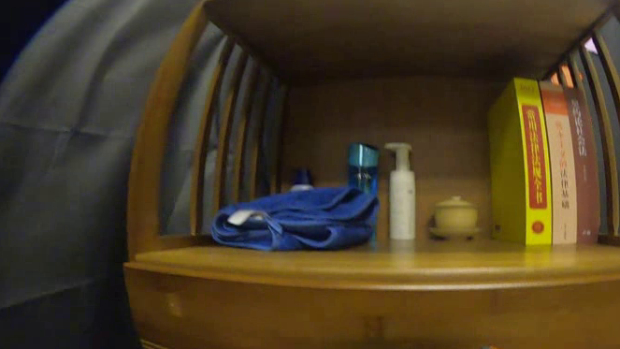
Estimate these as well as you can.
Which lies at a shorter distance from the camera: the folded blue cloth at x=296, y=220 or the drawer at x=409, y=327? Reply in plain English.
Of the folded blue cloth at x=296, y=220 and the drawer at x=409, y=327, the one in front from the camera's view is the drawer.

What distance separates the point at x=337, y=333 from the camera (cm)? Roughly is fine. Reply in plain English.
From where the picture was taken, the point at x=337, y=333 is about 19 centimetres away.

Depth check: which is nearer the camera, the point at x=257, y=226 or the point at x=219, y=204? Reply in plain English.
Looking at the point at x=257, y=226 and the point at x=219, y=204, the camera sits closer to the point at x=257, y=226.

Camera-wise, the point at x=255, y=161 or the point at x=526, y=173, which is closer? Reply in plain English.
Of the point at x=255, y=161 and the point at x=526, y=173, the lower depth value goes to the point at x=526, y=173.

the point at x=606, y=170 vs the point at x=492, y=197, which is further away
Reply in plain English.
Ranking the point at x=606, y=170 and the point at x=492, y=197 by depth, the farther comes out as the point at x=492, y=197.

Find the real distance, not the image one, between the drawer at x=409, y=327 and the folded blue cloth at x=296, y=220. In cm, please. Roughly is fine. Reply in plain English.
In the real scene, the drawer at x=409, y=327 and the folded blue cloth at x=296, y=220 are separated by 19 centimetres, point to point.

